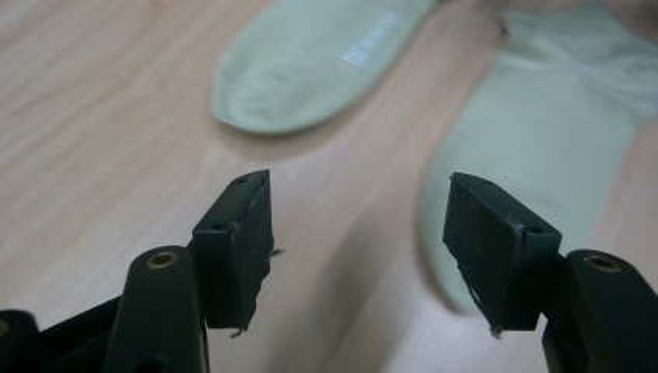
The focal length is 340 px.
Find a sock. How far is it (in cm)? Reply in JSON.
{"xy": [562, 103], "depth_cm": 17.8}
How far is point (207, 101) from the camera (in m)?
0.175
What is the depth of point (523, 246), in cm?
7.2
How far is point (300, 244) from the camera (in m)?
0.149
